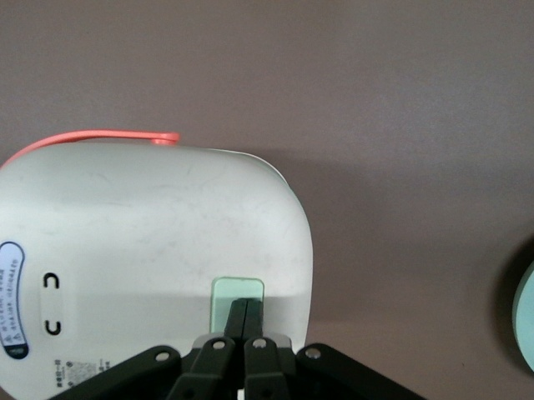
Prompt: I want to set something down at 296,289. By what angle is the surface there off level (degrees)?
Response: 34

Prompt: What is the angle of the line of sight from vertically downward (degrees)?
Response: 9

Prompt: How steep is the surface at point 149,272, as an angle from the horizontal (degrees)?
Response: 1

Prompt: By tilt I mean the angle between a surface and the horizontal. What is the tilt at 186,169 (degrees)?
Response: 43

